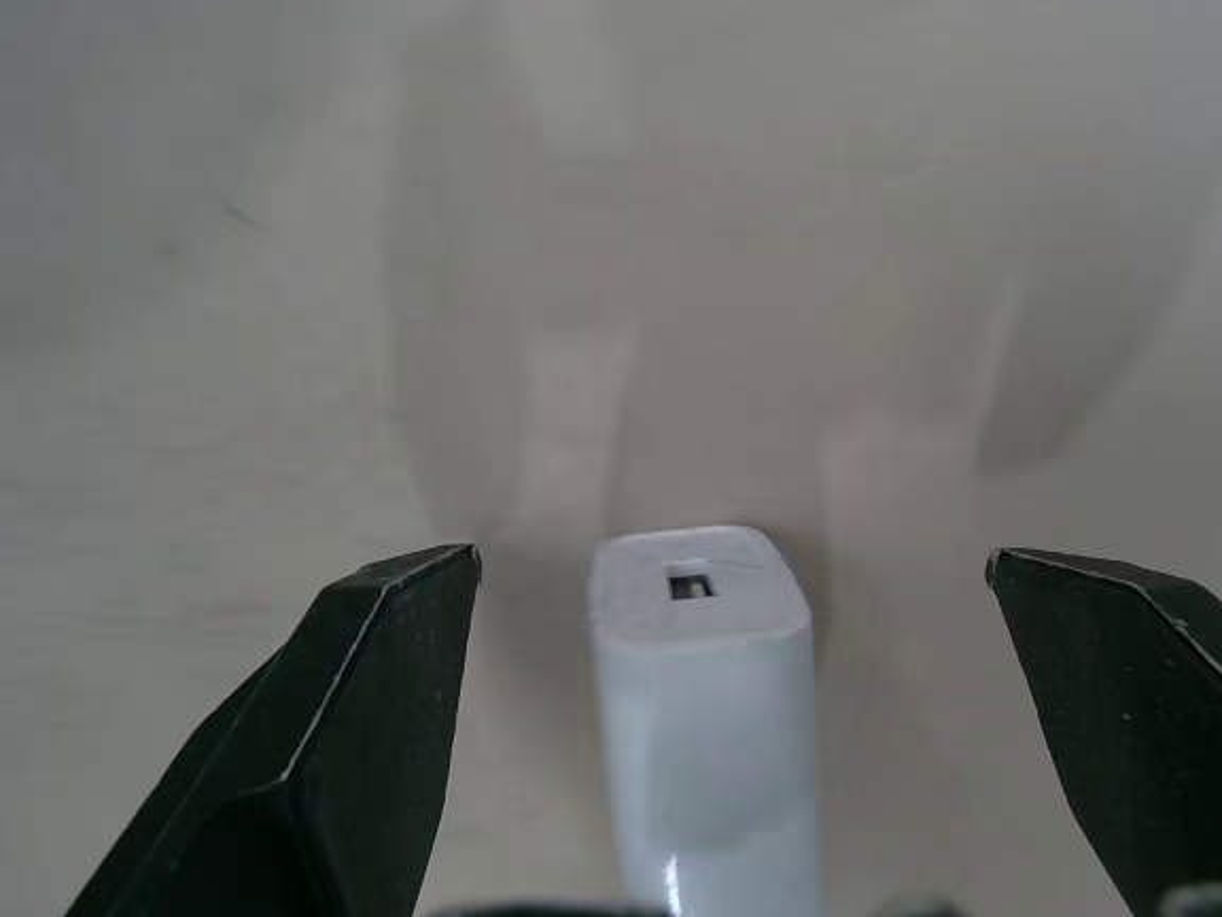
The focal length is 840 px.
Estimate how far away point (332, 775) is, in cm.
6.3
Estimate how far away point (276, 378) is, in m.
0.10
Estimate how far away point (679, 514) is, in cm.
11.5
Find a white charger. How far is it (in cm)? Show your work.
Pixel: (705, 724)
Endpoints: (606, 759), (813, 740)
Apparent size = √((813 - 606)² + (759 - 740)²) = 208 px
Actual size ≈ 2.2 cm
Distance from the camera = focal length × actual size / apparent size = 840 × 2.2 / 208 = 8.9 cm
